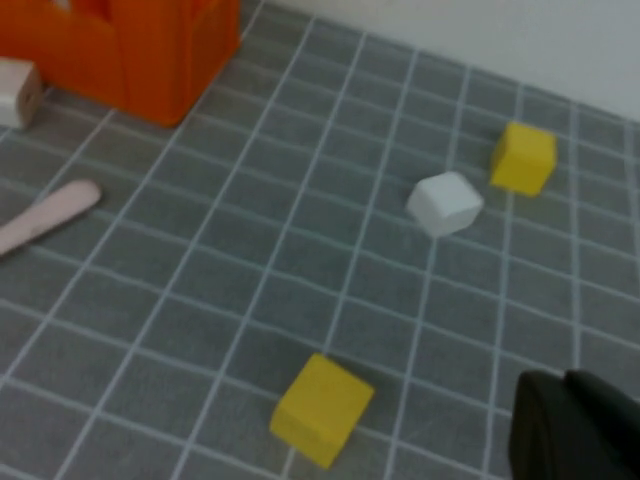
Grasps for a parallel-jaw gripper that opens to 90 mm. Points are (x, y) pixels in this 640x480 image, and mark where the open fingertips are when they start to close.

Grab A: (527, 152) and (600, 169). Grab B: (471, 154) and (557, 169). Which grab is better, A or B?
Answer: B

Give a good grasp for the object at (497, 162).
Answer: [[478, 156], [553, 178]]

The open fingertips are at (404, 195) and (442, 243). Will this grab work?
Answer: Yes

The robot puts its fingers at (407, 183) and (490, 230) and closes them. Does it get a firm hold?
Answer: Yes

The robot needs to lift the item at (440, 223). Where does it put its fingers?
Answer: [[388, 195], [491, 233]]

